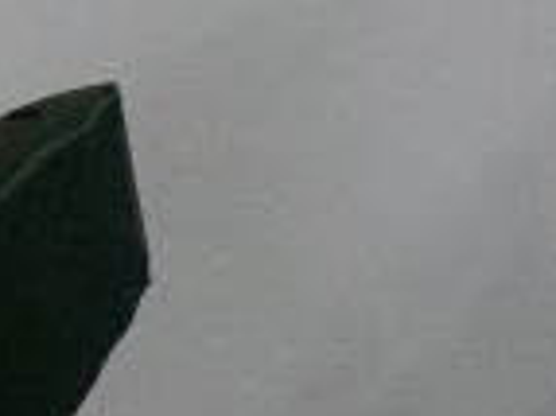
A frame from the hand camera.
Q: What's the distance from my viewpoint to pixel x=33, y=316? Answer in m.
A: Roughly 0.084 m.
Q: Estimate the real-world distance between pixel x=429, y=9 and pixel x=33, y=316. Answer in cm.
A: Looks like 14.4 cm.
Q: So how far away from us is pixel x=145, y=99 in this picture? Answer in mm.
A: Roughly 210 mm from the viewpoint.
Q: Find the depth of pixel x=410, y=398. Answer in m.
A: Approximately 0.167 m.
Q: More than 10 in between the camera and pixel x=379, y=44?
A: nope
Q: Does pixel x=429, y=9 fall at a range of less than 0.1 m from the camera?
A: nope
